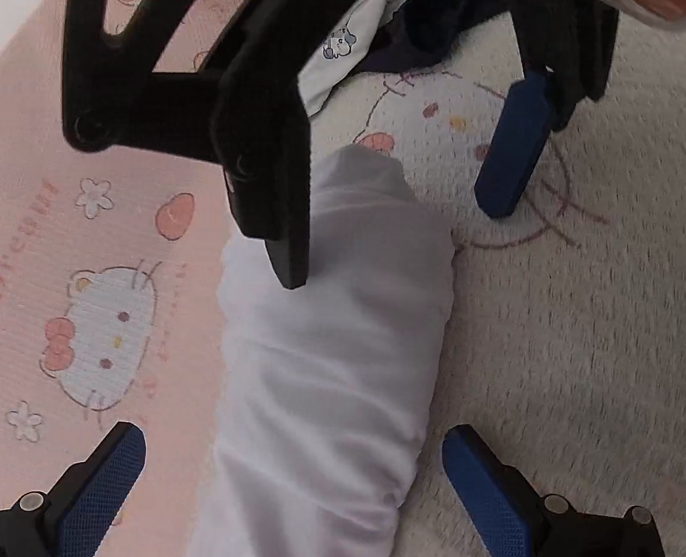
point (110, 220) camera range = 42.7 centimeters
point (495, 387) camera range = 12.4 centimeters
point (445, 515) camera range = 11.4 centimeters
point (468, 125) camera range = 17.3 centimeters
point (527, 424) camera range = 11.0 centimeters
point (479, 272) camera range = 14.8 centimeters
